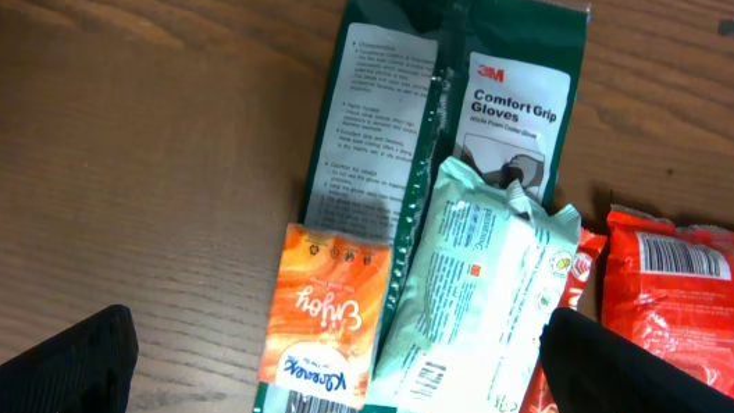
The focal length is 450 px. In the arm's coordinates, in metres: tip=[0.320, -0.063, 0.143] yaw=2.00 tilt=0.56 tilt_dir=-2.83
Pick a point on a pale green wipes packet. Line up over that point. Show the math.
Pale green wipes packet: at (496, 248)
Spot straight below the gripper: (315, 270)
Gap right in the picture ~ 0.085 m
Gap up in the picture ~ 0.011 m
Picture right, in the arm's axes = (cos(yaw), sin(yaw)) = (cos(2.00), sin(2.00)) = (-0.416, 0.909)
Picture up, in the arm's axes = (-sin(yaw), cos(yaw)) = (-0.909, -0.416)
Move = gap right * picture right + gap up * picture up = 0.085 * (-0.416, 0.909) + 0.011 * (-0.909, -0.416) = (-0.045, 0.073) m
Goal = tip + move = (0.320, -0.063) + (-0.045, 0.073) = (0.275, 0.010) m
Distance to move = sqrt((-0.045)**2 + 0.073**2) = 0.086 m
Lined up to begin with (within 0.02 m)? 0.086 >= 0.02, so no
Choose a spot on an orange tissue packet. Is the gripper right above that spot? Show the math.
Orange tissue packet: at (327, 305)
Spot straight below the gripper: (315, 270)
Gap right in the picture ~ 0.006 m
Gap up in the picture ~ -0.015 m
Picture right, in the arm's axes = (cos(yaw), sin(yaw)) = (cos(2.00), sin(2.00)) = (-0.416, 0.909)
Picture up, in the arm's axes = (-sin(yaw), cos(yaw)) = (-0.909, -0.416)
Move = gap right * picture right + gap up * picture up = 0.006 * (-0.416, 0.909) + (-0.015) * (-0.909, -0.416) = (0.011, 0.012) m
Goal = tip + move = (0.320, -0.063) + (0.011, 0.012) = (0.331, -0.051) m
Distance to move = sqrt(0.011**2 + 0.012**2) = 0.016 m
Lined up (within 0.02 m)? 0.016 < 0.02, so yes
